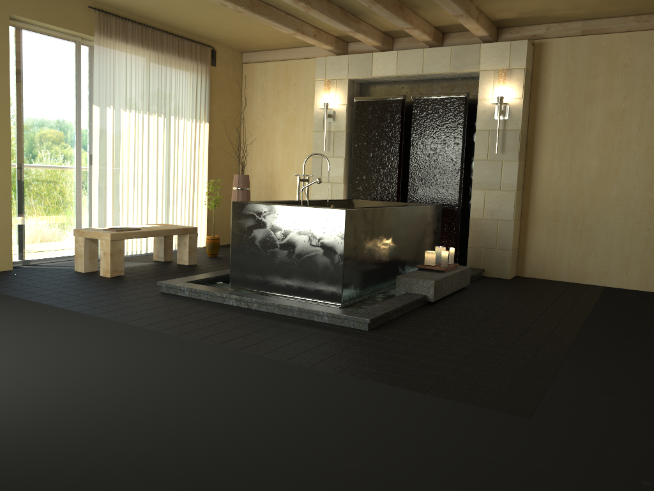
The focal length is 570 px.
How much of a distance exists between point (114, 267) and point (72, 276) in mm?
368

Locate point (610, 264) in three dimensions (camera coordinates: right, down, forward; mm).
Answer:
(2861, 283, 5708)

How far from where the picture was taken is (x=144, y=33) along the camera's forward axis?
20.7 feet

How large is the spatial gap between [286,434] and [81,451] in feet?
2.35

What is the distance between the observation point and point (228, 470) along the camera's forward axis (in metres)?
1.86

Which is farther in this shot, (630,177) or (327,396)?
(630,177)

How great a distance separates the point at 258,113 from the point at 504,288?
416cm

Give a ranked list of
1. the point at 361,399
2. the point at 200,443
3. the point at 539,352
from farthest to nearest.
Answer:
the point at 539,352 > the point at 361,399 > the point at 200,443

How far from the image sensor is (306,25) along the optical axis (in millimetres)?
6209

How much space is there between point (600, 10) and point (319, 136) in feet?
10.6

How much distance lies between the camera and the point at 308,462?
1932mm

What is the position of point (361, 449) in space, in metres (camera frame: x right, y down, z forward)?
(0.12, 0.77, 2.04)

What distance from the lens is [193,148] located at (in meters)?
7.14

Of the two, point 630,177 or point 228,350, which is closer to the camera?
point 228,350

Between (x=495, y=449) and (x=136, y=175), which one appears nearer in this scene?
(x=495, y=449)

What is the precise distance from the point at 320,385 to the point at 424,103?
4.35m

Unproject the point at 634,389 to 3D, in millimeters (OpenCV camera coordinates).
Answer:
(1508, 749, 2777)

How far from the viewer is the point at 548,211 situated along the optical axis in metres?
5.97

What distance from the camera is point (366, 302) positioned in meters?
4.44

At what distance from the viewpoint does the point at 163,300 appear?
4.29 meters

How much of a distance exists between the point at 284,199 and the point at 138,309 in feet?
12.7

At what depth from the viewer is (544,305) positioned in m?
4.66

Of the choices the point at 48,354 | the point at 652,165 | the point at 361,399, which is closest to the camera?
the point at 361,399
